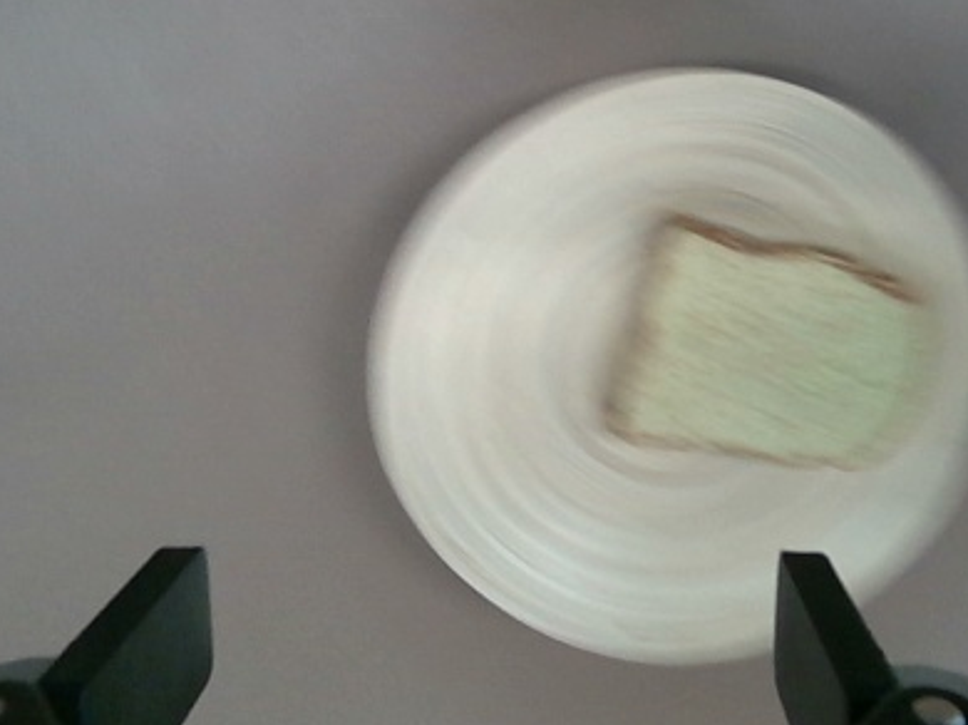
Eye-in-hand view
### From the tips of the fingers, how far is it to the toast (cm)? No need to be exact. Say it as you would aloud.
thirty-three centimetres

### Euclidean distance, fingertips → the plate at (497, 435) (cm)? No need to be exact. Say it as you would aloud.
thirty-two centimetres

